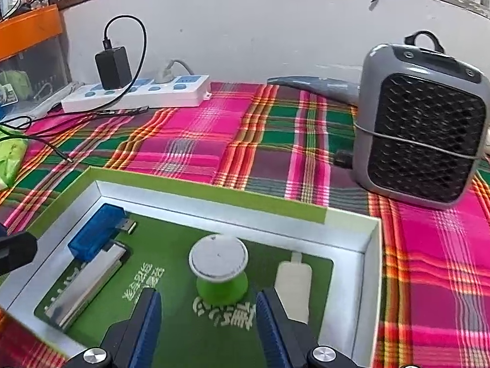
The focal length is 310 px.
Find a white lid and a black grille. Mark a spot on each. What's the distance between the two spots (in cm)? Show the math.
White lid: at (217, 258), depth: about 17.3 cm
Black grille: at (418, 110), depth: about 17.3 cm
Difference across the image: about 18.1 cm
Depth difference = 17.3 - 17.3 = 0.0 cm
Total distance = sqrt(difference across the image^2 + depth difference^2) = sqrt(18.1^2 + 0.0^2) = 18.1 cm
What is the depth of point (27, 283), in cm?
21.2
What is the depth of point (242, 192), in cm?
21.0
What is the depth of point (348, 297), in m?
0.178
